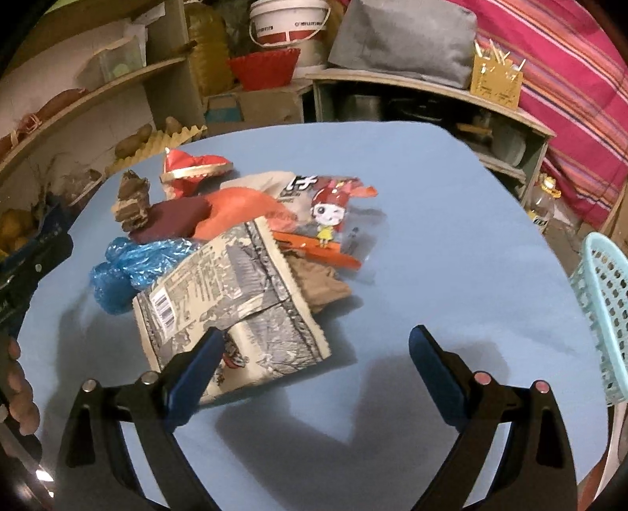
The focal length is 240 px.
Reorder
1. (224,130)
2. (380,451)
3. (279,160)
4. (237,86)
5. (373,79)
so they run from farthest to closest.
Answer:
(237,86)
(224,130)
(373,79)
(279,160)
(380,451)

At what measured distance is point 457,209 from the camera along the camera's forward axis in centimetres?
22.0

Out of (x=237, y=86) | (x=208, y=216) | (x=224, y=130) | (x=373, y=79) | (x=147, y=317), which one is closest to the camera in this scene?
(x=147, y=317)

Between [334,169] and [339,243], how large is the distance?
6.27 inches

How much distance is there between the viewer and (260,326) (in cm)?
11.6

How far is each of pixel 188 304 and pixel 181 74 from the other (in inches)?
31.40

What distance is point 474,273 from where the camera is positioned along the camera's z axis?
16.8cm

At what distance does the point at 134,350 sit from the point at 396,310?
0.201 meters

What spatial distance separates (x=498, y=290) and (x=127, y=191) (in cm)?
35.6

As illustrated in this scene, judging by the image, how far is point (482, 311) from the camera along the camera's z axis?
0.478ft

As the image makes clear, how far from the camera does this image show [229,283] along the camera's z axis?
128 mm

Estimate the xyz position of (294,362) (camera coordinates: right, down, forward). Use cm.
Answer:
(-1.0, 5.1, 10.9)

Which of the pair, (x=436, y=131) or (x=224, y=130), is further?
(x=224, y=130)

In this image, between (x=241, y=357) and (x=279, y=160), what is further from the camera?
(x=279, y=160)

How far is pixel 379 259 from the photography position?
7.30 inches

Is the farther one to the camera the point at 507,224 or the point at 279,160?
the point at 279,160

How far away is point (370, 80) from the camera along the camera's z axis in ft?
1.722

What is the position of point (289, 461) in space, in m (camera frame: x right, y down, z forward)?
(-0.014, 0.112, 0.097)

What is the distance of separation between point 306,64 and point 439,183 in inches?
31.47

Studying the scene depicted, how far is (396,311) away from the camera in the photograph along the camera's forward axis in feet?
0.510

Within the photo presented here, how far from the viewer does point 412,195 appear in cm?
23.8

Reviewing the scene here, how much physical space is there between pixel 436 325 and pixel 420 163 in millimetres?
227

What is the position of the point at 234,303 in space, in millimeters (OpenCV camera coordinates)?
(-42, 25, 122)
